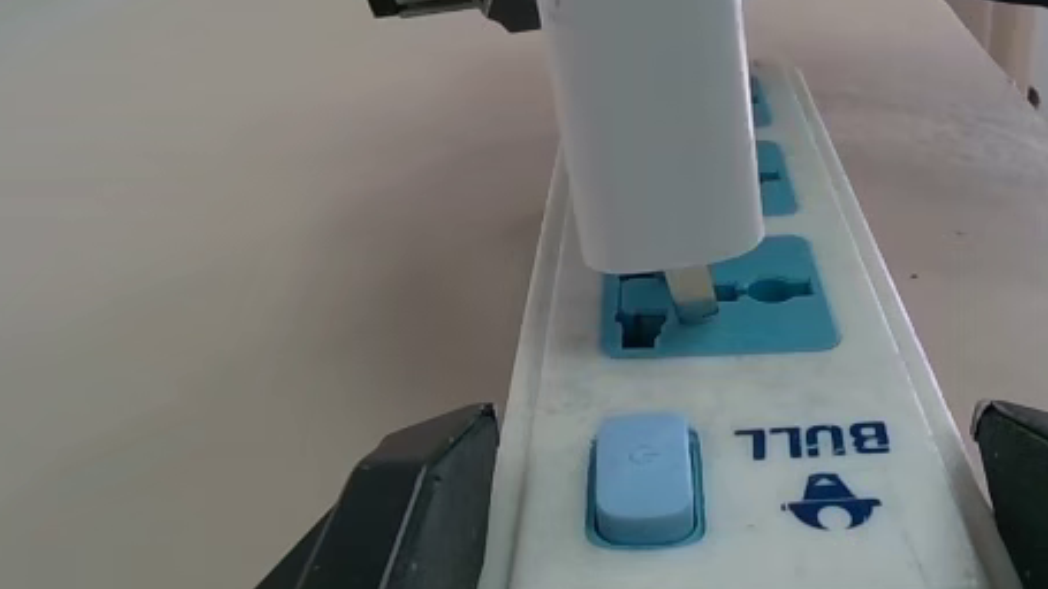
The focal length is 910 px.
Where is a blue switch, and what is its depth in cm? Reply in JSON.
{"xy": [643, 463], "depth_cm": 10.1}
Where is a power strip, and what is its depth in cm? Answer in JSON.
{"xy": [839, 585], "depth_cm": 8.9}
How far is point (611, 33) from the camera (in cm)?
9.3
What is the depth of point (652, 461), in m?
0.101
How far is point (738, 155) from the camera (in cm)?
10.7
